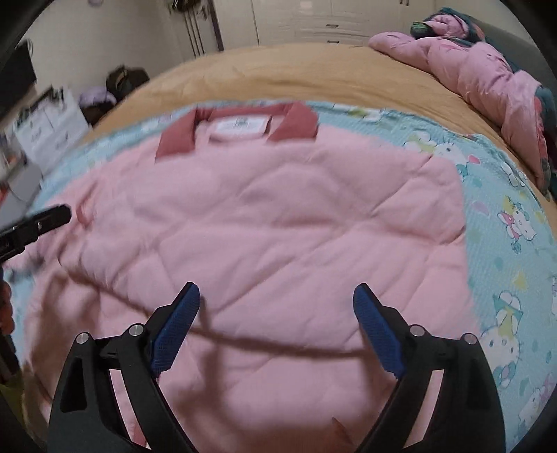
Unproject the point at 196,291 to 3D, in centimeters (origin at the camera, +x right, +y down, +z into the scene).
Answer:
(-4.5, 3.5, 11.1)

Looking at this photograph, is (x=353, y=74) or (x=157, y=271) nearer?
(x=157, y=271)

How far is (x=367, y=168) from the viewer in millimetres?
156

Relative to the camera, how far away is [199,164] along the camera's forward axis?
7.03 inches

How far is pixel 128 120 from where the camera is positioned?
0.476 m

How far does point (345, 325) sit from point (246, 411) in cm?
8.3

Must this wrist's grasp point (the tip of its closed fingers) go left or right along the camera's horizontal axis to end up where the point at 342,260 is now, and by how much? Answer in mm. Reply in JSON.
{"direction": "right", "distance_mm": 41}

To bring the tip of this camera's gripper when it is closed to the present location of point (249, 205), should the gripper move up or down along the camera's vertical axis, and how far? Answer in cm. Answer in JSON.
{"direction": "up", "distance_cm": 5.4}

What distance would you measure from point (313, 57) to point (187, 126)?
2.459ft

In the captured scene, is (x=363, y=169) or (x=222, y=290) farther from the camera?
(x=363, y=169)

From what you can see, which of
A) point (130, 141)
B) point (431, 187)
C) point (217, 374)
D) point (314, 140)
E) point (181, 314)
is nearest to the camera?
point (181, 314)

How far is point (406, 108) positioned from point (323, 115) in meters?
0.210

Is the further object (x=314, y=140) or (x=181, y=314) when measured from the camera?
(x=314, y=140)

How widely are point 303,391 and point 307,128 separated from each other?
25.8cm

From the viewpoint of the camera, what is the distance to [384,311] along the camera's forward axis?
0.081 m

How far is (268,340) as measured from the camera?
114 millimetres

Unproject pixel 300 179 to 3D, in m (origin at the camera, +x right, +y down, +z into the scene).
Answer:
(0.018, -0.037, 0.157)

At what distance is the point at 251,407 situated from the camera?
9.7cm

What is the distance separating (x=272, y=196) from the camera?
0.153 metres

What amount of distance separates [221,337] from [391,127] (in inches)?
14.20

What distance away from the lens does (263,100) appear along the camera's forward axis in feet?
1.205

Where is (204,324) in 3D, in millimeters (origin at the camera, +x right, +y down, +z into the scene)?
(-45, 60, 119)

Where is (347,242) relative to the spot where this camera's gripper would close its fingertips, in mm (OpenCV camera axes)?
(46, -27, 8)

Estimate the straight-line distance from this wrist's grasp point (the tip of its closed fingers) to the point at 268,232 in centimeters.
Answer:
3.7

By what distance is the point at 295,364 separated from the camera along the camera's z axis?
0.112 metres

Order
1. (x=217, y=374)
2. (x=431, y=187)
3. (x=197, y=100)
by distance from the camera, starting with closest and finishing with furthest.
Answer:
1. (x=217, y=374)
2. (x=431, y=187)
3. (x=197, y=100)

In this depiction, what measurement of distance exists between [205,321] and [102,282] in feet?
0.360
